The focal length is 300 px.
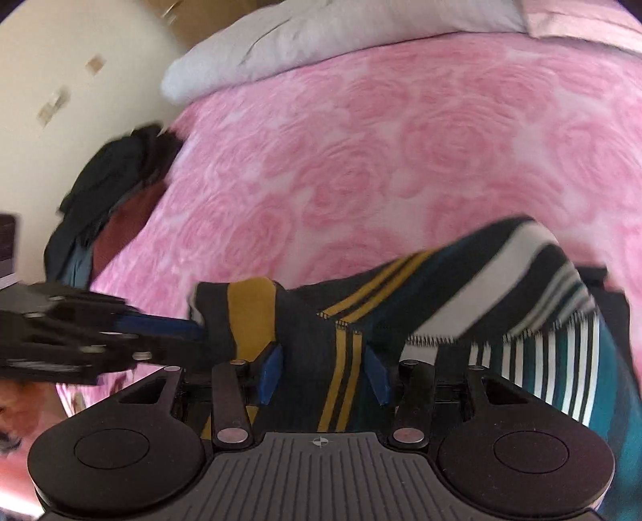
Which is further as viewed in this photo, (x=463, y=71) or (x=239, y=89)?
(x=239, y=89)

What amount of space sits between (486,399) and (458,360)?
0.07 meters

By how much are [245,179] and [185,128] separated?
42.8cm

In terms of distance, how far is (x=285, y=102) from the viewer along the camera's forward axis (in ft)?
1.45

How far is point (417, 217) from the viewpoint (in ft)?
0.72

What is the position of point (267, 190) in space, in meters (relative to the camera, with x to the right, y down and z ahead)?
(-0.055, -0.096, 0.330)

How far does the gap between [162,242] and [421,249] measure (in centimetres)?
35.5

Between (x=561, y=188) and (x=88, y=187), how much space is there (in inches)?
29.65

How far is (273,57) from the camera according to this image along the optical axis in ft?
1.62

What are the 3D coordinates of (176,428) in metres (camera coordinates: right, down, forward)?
(-0.031, 0.035, 0.054)

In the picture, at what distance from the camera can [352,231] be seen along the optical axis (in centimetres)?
24.5

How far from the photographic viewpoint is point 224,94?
631 mm

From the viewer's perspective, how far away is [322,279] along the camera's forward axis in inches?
9.22

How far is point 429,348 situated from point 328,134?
0.28 metres

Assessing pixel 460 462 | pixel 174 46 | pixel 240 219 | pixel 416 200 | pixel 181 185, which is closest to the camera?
pixel 460 462

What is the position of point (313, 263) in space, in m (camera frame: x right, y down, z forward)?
(-0.001, -0.009, 0.248)

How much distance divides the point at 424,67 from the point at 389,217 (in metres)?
0.27

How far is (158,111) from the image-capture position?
119.1cm

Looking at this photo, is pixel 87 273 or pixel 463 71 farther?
pixel 87 273

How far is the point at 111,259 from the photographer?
44.1cm

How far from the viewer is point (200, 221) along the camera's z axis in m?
0.37

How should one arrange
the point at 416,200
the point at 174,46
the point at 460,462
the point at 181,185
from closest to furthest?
the point at 460,462 → the point at 416,200 → the point at 181,185 → the point at 174,46

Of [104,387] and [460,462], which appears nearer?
[460,462]
